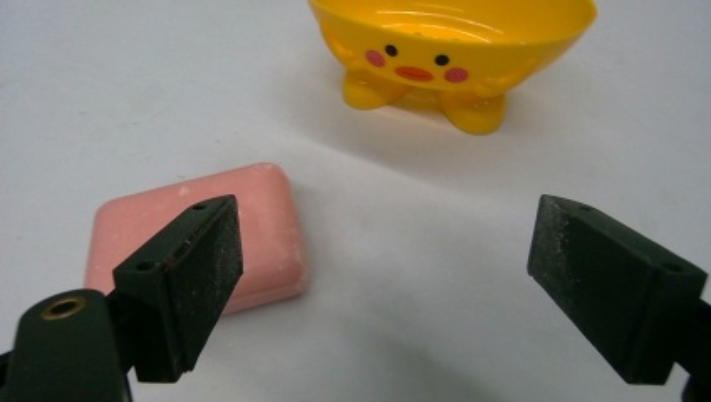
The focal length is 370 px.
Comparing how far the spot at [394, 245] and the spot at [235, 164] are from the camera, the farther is the spot at [235, 164].
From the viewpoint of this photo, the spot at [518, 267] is 15 centimeters away.
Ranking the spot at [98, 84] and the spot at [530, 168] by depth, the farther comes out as the spot at [98, 84].
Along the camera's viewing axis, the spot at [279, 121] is 20 centimeters out.
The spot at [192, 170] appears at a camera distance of 18 centimeters.
